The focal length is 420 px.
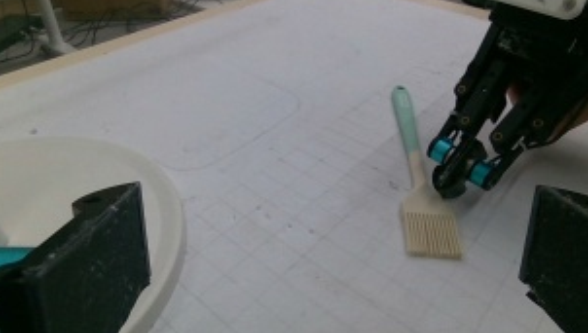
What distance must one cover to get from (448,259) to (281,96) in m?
0.21

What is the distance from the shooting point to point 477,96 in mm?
269

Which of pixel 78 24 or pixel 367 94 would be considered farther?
pixel 78 24

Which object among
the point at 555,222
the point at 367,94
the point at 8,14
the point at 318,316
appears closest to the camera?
the point at 555,222

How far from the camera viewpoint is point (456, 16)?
1.889 feet

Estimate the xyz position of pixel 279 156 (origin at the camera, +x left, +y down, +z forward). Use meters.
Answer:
(0.011, -0.007, 0.316)

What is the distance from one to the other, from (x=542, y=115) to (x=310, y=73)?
8.99 inches

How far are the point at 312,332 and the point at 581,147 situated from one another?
0.910 feet

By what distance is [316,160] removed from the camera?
314mm

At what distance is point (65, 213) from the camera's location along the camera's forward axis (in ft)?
0.81

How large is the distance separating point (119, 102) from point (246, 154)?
0.14 metres

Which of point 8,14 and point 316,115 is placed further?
point 8,14

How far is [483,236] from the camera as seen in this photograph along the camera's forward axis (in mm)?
259

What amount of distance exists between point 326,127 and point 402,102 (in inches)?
3.15

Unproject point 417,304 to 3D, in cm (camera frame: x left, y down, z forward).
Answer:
(-6.5, 7.3, 21.9)

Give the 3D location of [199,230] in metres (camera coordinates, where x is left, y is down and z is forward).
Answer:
(0.058, 0.039, 0.256)

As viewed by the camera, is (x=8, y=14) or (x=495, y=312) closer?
(x=495, y=312)

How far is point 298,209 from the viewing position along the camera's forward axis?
10.74 inches

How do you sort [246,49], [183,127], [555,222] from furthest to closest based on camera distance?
[246,49] > [183,127] > [555,222]

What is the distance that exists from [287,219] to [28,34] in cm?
226.9

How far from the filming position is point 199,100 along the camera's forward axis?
379 mm

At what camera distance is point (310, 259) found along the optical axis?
9.48 inches

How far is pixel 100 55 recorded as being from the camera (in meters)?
0.45
